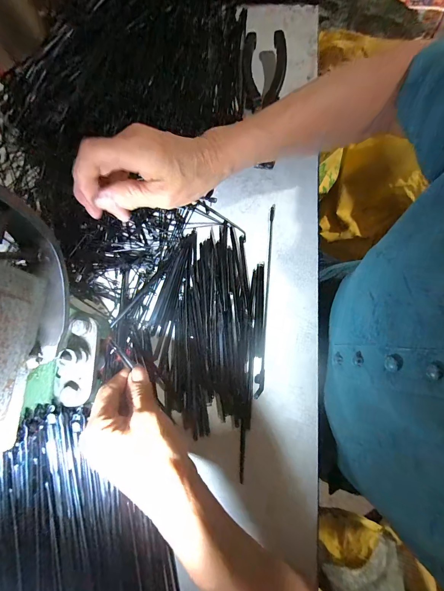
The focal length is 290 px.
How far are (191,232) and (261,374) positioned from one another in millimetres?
172

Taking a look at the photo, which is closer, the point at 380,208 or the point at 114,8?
the point at 114,8

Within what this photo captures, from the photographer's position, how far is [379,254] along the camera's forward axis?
0.803 feet

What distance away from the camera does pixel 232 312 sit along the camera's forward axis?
30.6cm

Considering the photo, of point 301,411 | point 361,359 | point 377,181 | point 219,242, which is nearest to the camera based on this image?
point 361,359

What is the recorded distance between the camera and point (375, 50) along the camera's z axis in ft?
1.32

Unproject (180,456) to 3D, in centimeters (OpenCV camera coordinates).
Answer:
(-2.8, 10.7, 19.2)

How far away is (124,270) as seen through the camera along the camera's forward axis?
0.32m

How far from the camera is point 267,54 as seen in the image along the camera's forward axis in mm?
380

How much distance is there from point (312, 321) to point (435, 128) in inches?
7.65

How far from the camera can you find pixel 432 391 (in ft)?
0.61

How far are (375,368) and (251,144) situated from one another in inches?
8.43

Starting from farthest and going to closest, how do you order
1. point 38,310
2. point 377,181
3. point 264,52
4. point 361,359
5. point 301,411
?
point 377,181 → point 264,52 → point 301,411 → point 361,359 → point 38,310

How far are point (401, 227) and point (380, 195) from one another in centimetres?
58.0

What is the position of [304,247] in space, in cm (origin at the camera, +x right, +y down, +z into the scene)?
(9.1, -5.2, 31.8)

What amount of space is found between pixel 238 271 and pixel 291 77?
271mm

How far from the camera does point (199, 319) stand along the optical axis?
0.31 metres

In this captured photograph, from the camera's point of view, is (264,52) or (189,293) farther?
(264,52)

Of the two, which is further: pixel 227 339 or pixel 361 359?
pixel 227 339

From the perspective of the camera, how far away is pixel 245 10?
0.39m

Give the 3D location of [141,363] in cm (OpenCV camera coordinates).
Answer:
(-8.2, 6.9, 29.9)

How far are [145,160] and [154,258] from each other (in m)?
0.13

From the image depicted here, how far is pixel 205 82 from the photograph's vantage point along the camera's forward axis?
37.5 cm
